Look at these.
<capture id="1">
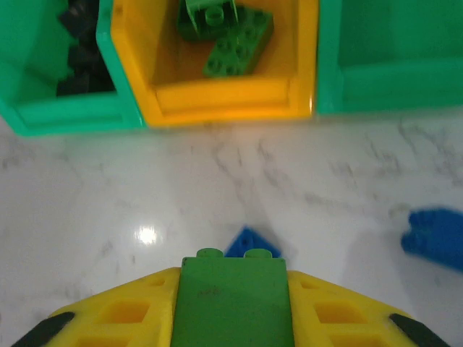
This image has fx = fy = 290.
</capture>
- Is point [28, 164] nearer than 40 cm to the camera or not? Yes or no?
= yes
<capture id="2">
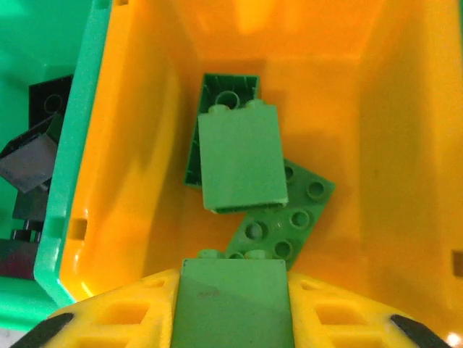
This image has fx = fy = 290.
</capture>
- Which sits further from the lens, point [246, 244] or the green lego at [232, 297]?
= point [246, 244]
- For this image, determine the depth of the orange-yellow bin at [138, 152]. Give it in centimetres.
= 11.8
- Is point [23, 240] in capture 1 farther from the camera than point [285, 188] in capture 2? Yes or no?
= yes
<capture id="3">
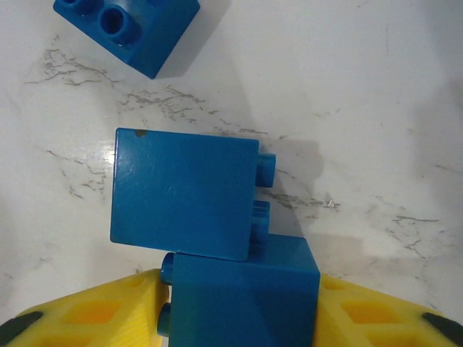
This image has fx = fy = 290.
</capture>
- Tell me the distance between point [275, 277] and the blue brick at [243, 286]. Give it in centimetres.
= 0.9
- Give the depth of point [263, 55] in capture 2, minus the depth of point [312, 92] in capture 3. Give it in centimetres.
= 7.8
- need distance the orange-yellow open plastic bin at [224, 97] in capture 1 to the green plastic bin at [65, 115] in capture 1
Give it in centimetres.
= 12.9
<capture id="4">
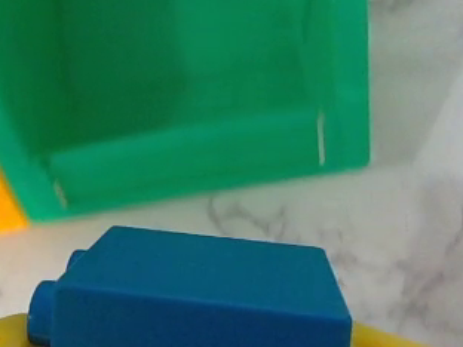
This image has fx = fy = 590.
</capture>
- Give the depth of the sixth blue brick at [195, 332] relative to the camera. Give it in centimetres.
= 7.3
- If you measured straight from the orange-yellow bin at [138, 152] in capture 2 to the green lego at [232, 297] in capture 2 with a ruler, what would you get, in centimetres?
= 7.0
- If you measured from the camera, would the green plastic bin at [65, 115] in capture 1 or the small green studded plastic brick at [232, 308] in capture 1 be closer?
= small green studded plastic brick
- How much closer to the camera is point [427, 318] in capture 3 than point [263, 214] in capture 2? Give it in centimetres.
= 7.6
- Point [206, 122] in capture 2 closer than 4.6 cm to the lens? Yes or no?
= no
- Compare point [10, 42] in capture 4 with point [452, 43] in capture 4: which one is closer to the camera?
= point [10, 42] in capture 4
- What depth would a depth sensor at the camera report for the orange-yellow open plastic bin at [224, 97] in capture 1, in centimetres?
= 19.1
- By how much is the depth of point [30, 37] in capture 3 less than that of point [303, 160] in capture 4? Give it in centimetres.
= 8.4
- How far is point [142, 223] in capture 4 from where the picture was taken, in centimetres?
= 23.4
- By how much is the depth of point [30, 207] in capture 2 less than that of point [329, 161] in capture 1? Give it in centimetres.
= 5.7
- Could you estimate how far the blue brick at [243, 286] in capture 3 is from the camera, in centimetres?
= 7.4
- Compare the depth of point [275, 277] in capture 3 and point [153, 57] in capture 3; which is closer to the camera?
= point [275, 277] in capture 3
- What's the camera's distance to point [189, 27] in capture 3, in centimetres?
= 10.1
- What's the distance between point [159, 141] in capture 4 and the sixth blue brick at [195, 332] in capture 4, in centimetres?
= 12.1
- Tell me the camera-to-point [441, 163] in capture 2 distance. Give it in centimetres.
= 7.8
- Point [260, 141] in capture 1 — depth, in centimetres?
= 22.3
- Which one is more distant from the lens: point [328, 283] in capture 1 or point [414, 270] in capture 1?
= point [414, 270] in capture 1
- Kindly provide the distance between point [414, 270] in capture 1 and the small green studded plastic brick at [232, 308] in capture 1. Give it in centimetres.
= 16.4
